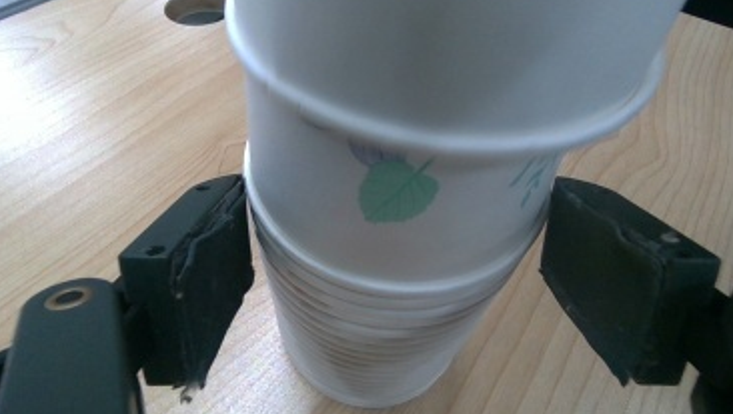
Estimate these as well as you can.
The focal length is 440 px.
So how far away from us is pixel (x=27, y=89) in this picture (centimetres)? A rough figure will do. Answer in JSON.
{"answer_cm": 25}
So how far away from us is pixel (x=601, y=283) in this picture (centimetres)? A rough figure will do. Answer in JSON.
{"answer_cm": 8}
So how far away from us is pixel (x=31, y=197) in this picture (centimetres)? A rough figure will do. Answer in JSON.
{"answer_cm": 21}
